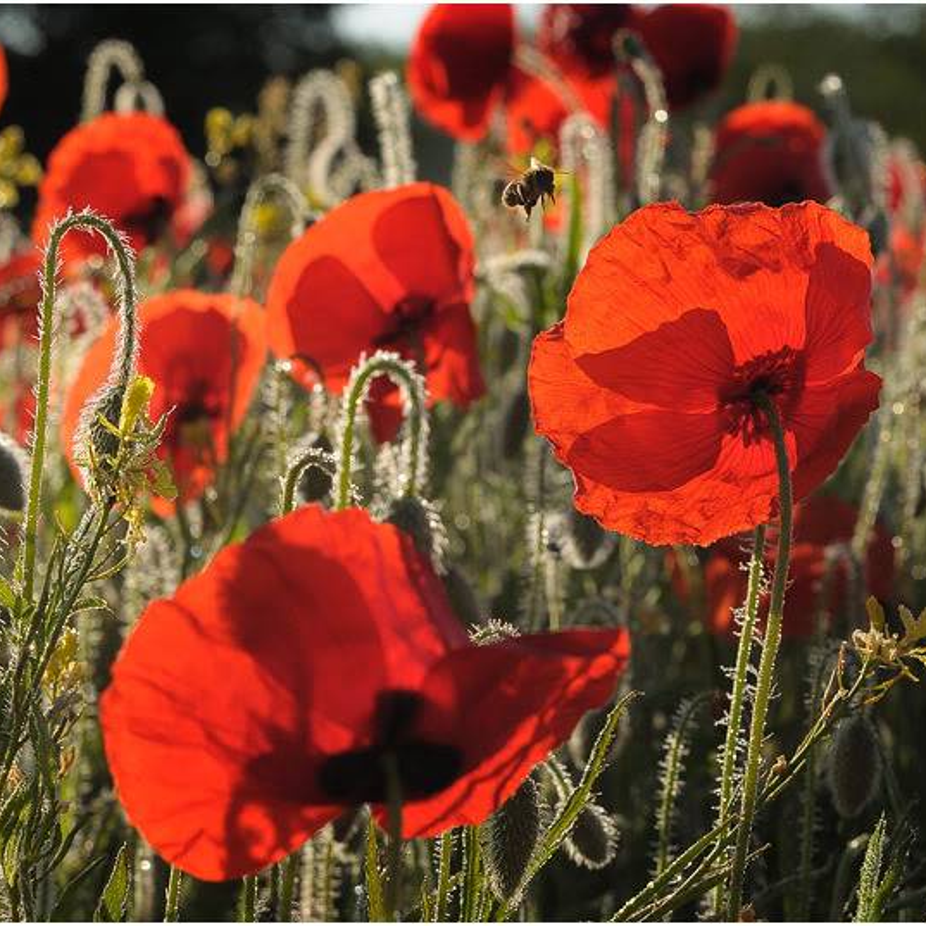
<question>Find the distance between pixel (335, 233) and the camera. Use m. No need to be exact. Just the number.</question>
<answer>0.57</answer>
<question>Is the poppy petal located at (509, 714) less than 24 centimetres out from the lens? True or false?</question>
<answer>false</answer>
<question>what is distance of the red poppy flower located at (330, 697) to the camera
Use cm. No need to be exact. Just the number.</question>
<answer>38</answer>
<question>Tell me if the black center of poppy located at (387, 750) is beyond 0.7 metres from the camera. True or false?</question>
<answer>false</answer>
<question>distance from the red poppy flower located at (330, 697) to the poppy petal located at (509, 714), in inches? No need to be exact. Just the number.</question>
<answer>1</answer>
